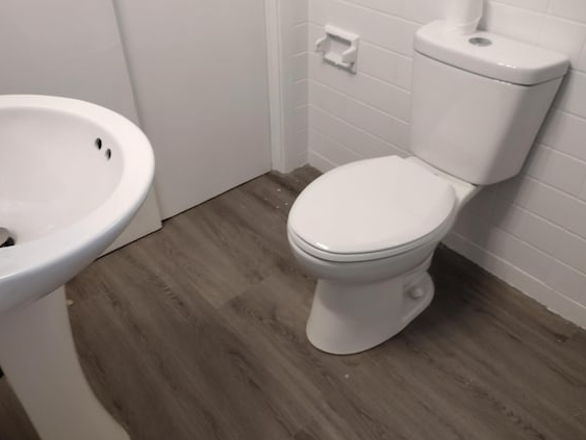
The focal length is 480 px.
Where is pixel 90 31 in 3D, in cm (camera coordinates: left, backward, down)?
(57, -134, -53)

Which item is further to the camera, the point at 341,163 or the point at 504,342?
the point at 341,163

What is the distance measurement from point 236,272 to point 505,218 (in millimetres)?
870

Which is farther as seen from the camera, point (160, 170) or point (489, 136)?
point (160, 170)

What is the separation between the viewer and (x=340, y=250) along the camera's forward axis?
110 cm

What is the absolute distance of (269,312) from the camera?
59.2 inches

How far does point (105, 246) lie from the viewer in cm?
57

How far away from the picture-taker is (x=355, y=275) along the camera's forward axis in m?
1.15

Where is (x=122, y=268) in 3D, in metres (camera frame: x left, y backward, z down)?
(0.59, -1.65, 0.17)

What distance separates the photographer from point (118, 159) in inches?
28.6

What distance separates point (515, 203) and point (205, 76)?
1.10 metres

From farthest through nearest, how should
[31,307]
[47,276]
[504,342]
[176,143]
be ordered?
[176,143] > [504,342] > [31,307] > [47,276]

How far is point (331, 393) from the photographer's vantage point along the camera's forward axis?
1.29 metres

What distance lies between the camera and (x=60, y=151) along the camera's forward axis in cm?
84

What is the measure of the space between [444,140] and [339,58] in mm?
592

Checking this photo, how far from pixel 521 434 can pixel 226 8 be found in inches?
60.2

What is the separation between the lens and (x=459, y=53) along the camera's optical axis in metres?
1.19

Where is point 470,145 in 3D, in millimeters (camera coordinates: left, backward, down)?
(-464, -1273, -196)

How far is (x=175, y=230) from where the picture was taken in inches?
71.7

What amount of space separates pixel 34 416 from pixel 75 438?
13 centimetres

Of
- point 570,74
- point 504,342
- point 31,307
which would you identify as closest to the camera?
point 31,307

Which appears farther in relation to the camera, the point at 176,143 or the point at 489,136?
the point at 176,143

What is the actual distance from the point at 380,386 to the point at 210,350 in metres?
0.49
